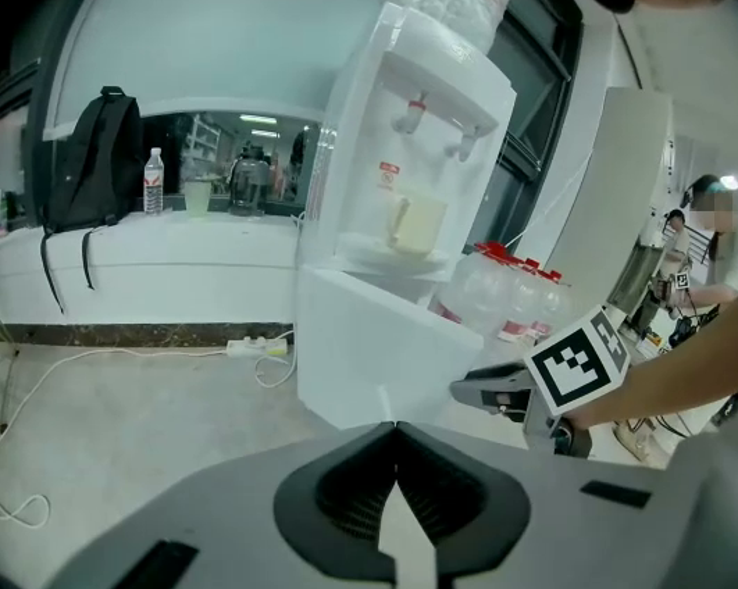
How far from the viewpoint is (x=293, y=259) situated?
1.942 feet

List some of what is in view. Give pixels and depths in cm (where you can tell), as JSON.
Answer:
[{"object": "water dispenser", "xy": [424, 142]}, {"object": "door", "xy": [363, 350], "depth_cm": 30.7}, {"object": "small bottle", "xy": [154, 181]}]

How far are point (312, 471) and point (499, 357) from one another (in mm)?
985

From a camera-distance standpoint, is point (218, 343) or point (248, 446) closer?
point (248, 446)

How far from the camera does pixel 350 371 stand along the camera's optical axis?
33.4 cm

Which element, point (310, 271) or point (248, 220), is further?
point (248, 220)

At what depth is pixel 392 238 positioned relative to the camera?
1.015ft

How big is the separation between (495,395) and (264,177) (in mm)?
798

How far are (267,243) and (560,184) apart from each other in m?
1.564

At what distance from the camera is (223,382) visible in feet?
1.664

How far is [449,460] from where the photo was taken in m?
0.059

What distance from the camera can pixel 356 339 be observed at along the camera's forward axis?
0.307 m

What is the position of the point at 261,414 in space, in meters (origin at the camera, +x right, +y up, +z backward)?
(-0.278, -0.295, -0.456)

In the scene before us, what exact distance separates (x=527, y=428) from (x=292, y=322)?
668mm

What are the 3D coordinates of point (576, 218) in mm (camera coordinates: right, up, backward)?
(1152, 471, -844)

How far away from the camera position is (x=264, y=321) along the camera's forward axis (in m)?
0.639

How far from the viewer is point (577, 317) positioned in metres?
0.819

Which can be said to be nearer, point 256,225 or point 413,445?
point 413,445
